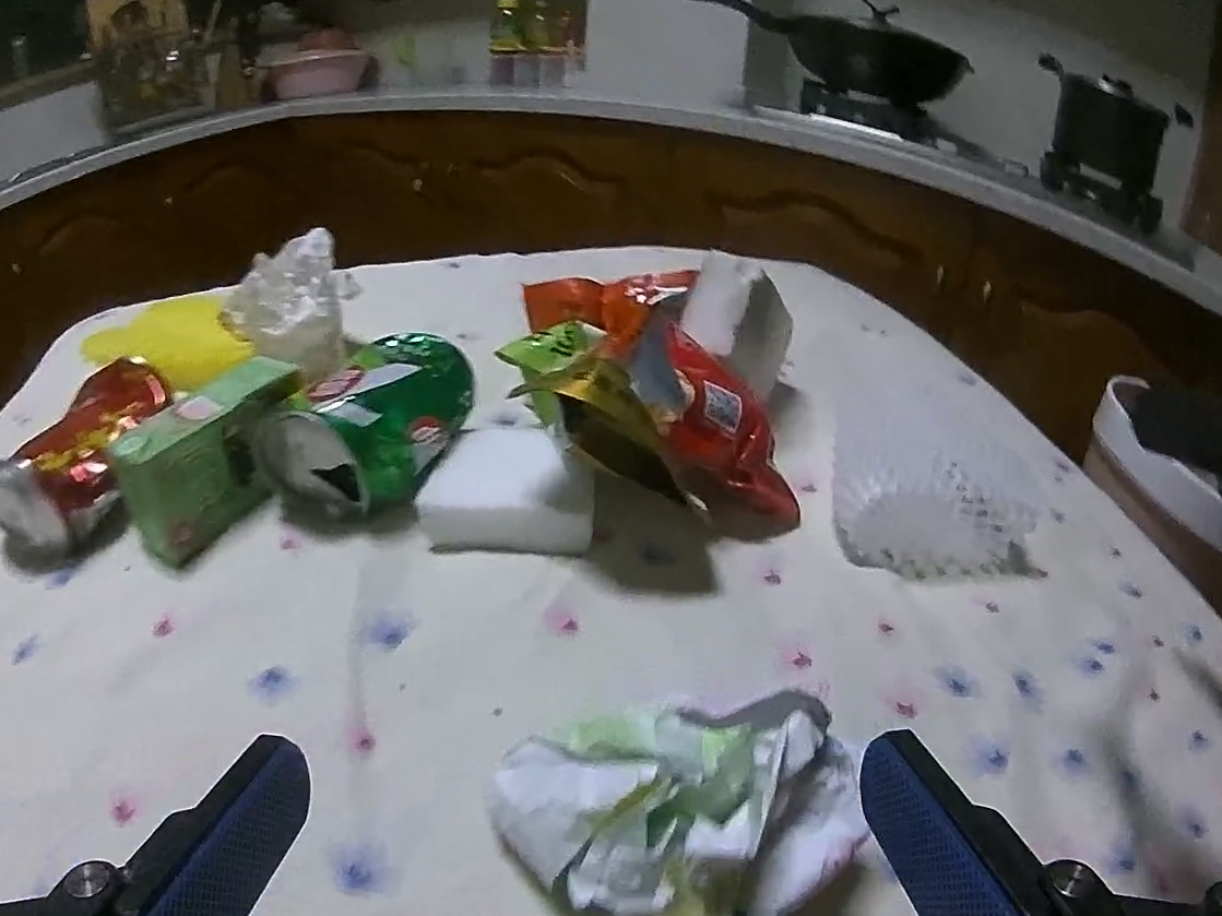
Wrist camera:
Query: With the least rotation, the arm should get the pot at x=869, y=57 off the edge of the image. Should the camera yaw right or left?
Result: left
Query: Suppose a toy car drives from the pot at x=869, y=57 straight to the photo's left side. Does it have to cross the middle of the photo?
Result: yes
